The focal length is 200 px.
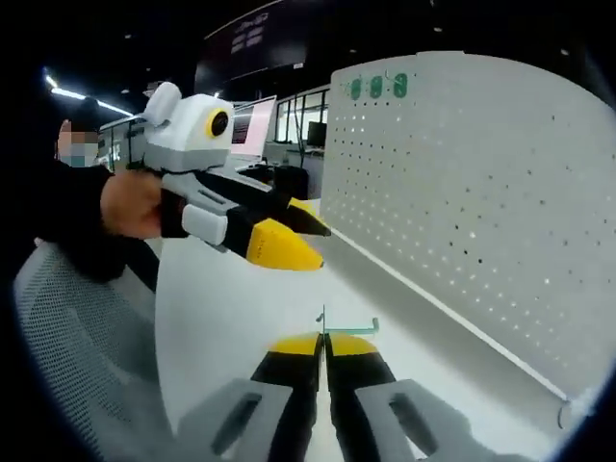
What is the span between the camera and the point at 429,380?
0.524 ft

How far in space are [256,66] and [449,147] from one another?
2.014 ft

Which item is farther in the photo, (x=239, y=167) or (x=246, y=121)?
(x=246, y=121)

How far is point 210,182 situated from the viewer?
0.155 m

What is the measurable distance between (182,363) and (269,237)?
18.7cm

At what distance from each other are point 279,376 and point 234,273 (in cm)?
27.9

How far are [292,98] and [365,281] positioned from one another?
5779mm

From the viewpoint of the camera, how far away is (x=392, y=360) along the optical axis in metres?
0.191

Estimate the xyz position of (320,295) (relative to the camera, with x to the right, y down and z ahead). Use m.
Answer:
(0.001, 0.085, 0.287)

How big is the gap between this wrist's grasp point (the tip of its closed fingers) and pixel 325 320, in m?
0.126

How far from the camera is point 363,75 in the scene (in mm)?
281

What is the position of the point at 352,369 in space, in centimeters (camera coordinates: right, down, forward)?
(1.3, 5.3, 6.8)

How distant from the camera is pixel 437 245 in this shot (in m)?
0.258

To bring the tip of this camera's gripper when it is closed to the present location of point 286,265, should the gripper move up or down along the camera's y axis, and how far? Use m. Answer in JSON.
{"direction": "up", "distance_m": 0.037}

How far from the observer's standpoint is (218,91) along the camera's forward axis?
572 millimetres

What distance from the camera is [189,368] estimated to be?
5.90 inches

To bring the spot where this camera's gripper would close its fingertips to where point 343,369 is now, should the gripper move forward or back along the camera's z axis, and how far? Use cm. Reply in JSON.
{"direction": "back", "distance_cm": 5.9}

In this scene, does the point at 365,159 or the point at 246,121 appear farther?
the point at 246,121

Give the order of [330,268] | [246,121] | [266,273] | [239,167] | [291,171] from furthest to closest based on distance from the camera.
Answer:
[291,171] → [246,121] → [239,167] → [330,268] → [266,273]

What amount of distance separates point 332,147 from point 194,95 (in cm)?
33.6

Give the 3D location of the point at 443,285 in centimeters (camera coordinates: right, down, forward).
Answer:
(18.2, 7.3, 25.7)

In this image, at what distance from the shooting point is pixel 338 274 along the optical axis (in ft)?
1.088

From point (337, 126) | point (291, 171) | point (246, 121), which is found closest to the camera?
point (337, 126)

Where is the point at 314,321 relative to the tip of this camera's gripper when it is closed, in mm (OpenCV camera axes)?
(-19, 53, 113)

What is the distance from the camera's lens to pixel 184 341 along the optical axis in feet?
0.587

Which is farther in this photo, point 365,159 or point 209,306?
point 365,159

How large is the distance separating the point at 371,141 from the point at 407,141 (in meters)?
0.076
